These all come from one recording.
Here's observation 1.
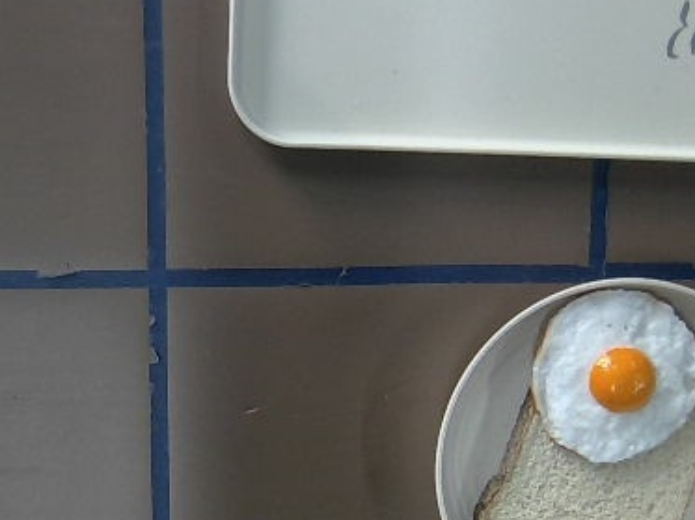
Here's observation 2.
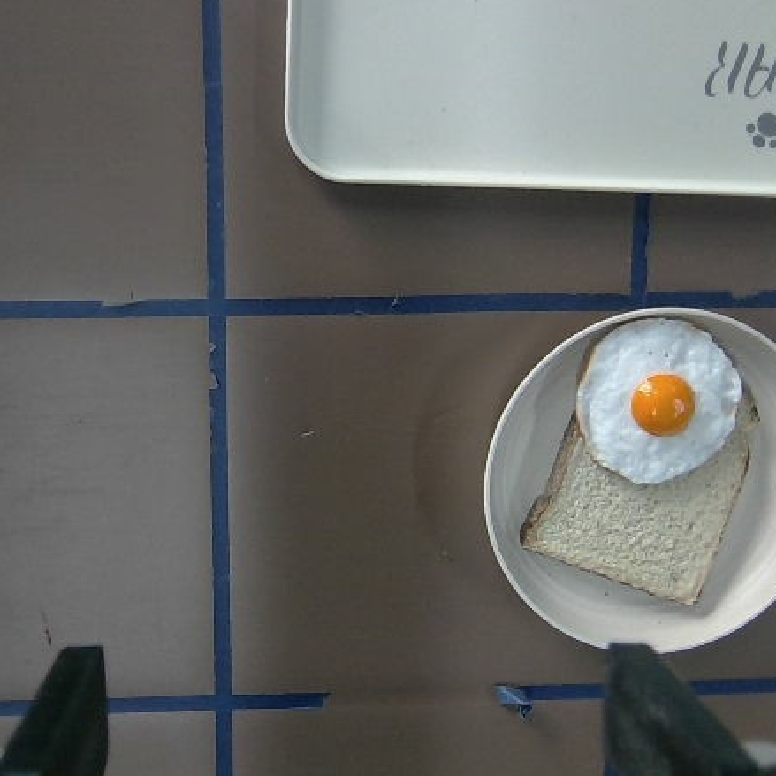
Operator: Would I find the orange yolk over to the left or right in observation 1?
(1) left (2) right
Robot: 2
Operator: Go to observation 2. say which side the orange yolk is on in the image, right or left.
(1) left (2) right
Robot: 2
